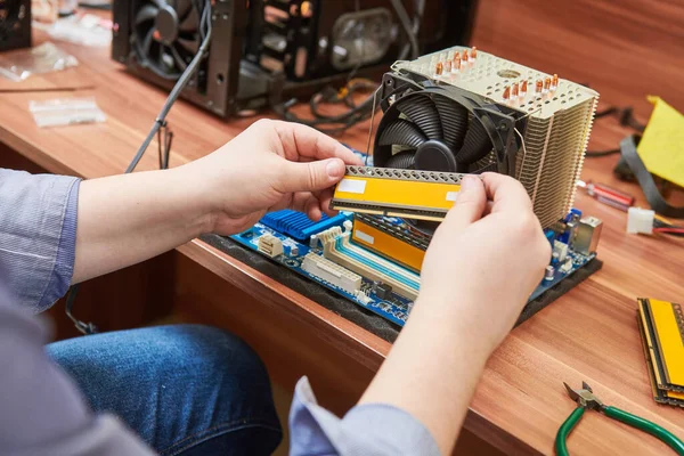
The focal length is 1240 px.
- Let me know the length of the motherboard at (375, 268). Reply in plain English.
- around 30.3 cm
- Size comparison between the black foam mat and the cpu cooler at (487, 124), please. Which is bigger? Reply in plain English.
- The black foam mat is bigger in reality.
